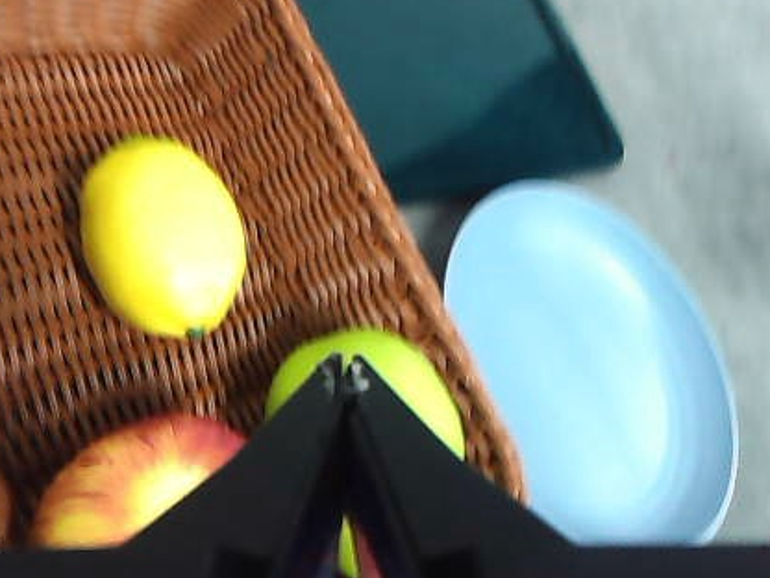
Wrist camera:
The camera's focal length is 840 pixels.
For someone facing the lens head-on, which arm, left or right, could reach the lemon without crossing their body?
=> right
If the left and right halves of the photo were swapped, would the lemon end up in the left half?
=> no
